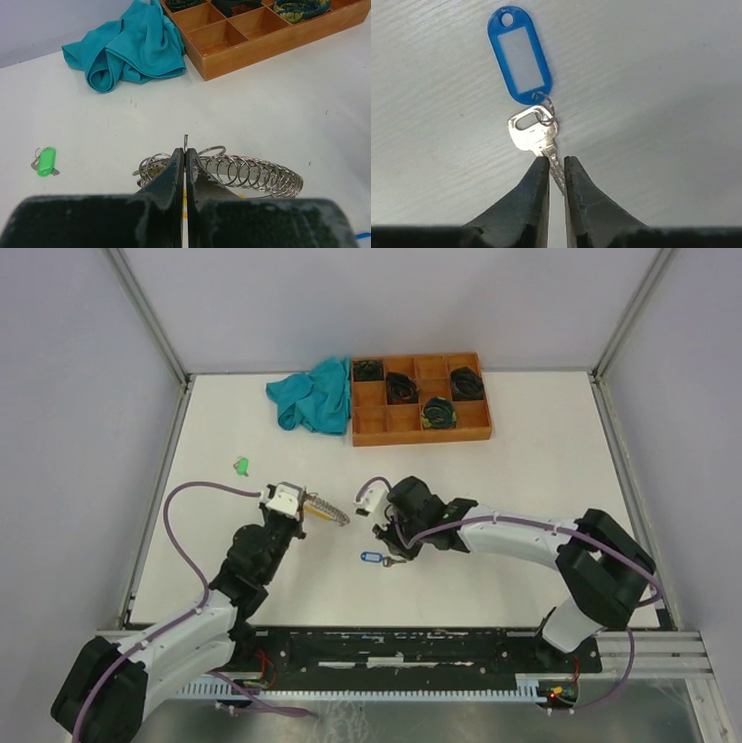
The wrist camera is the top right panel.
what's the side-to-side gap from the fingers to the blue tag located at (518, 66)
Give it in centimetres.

left 1.9

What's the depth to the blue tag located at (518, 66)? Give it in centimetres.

17.6

